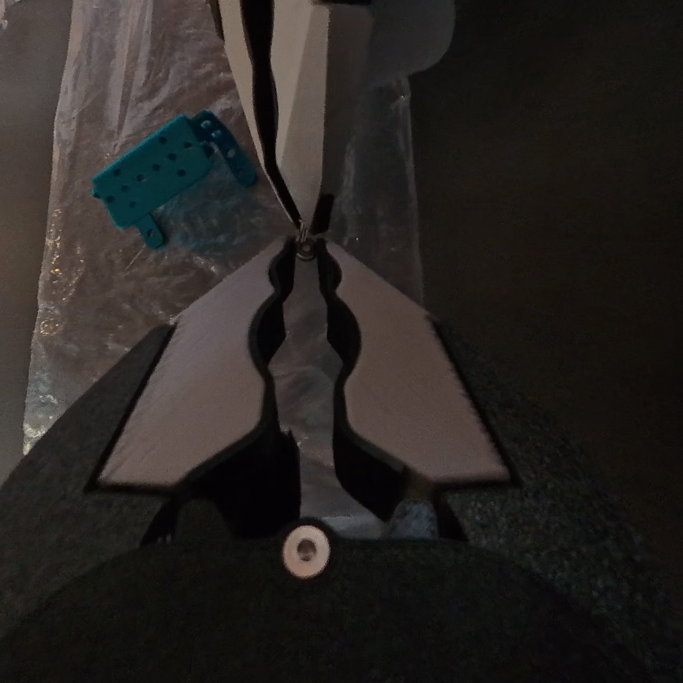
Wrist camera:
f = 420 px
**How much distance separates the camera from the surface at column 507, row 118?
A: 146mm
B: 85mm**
A

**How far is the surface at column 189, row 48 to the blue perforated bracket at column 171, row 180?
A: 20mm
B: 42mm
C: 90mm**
C

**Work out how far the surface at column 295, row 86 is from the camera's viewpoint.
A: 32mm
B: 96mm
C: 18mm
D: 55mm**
B

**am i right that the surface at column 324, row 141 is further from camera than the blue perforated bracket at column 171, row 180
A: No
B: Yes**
A

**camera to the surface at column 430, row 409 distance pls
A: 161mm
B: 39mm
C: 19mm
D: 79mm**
D

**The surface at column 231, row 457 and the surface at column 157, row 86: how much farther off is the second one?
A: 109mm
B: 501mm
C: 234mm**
A

